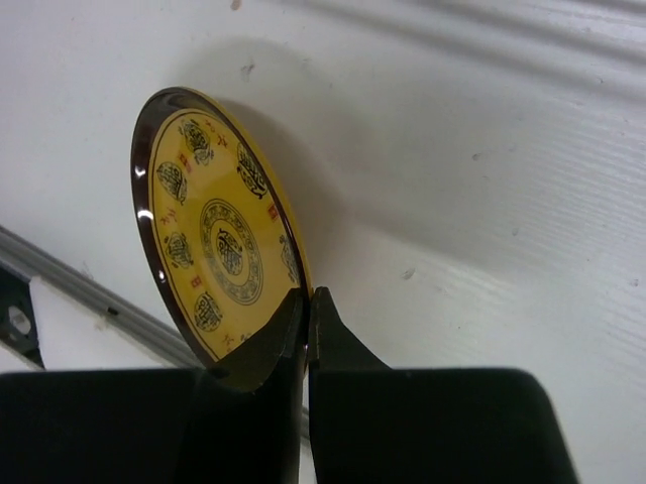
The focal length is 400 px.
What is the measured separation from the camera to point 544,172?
0.465ft

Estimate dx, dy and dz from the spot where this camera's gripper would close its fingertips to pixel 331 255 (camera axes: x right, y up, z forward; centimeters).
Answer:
(0.8, 1.4, 4.7)

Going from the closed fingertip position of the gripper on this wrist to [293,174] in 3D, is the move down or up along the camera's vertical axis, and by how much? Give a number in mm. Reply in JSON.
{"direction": "up", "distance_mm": 52}

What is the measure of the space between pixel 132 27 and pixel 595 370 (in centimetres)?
26.6

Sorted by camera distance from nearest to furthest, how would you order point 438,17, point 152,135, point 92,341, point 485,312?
point 438,17 → point 485,312 → point 152,135 → point 92,341

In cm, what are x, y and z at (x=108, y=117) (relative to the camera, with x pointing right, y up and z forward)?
(-12.8, 7.6, 23.4)

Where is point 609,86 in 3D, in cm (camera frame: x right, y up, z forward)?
(9.0, 5.0, 12.5)

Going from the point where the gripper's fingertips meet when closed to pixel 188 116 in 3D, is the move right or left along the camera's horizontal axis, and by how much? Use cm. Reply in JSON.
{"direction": "left", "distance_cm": 5.5}

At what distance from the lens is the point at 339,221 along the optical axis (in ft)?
0.613

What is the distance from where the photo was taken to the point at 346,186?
0.586 ft

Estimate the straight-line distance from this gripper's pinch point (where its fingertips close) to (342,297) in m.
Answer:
0.055

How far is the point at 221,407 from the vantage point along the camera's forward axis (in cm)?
4.0

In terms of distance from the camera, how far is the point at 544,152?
13.9cm

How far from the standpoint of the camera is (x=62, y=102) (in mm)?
248

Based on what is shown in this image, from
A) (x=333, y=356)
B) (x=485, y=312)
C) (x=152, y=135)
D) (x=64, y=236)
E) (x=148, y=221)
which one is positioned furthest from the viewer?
(x=64, y=236)

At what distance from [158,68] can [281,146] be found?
0.265 ft

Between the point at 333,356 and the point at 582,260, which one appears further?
the point at 582,260

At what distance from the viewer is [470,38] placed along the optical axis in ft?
0.450

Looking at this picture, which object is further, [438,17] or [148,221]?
[148,221]

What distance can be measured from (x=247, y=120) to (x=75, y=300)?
241mm

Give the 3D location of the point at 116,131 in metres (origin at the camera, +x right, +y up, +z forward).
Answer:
(-0.124, 0.067, 0.235)

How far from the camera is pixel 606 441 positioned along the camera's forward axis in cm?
16.7

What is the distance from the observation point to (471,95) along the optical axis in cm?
14.3

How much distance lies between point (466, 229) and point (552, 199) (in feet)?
0.106

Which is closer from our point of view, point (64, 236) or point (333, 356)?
point (333, 356)

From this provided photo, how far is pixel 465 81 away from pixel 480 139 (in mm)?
22
